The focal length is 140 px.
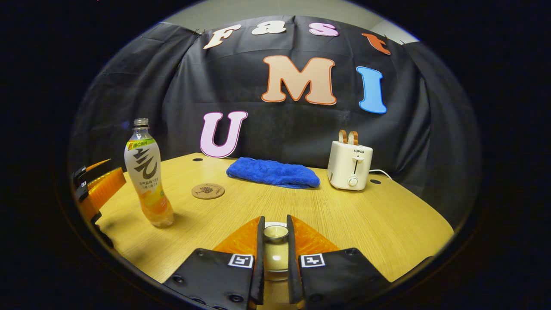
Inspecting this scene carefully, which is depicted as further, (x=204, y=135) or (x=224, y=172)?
(x=204, y=135)

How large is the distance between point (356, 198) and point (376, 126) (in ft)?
1.58

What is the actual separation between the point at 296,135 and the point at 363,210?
20.69 inches

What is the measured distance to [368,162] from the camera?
391mm

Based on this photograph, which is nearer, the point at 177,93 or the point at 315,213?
the point at 315,213

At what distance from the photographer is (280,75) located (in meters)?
0.62

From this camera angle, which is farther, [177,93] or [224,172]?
[177,93]

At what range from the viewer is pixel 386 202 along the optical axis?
0.32m

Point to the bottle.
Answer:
[147, 181]

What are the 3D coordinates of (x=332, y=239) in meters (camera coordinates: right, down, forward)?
(0.101, 0.166, 0.195)

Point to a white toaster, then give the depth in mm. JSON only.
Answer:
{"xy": [349, 166], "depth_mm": 409}

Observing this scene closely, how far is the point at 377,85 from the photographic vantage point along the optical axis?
1.650 feet

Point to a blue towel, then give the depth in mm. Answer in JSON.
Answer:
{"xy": [273, 173], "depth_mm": 489}

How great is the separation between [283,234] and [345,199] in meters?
0.33

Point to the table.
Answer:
(387, 224)

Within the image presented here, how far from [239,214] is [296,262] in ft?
0.74

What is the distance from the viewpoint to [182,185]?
346 millimetres

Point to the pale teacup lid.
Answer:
(276, 258)

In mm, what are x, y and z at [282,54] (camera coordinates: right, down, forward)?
(32, -684, 580)

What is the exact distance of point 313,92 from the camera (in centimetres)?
61.7

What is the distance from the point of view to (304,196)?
1.240 ft

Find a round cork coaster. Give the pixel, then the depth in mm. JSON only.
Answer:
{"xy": [207, 190], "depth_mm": 336}

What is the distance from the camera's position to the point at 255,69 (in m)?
0.63
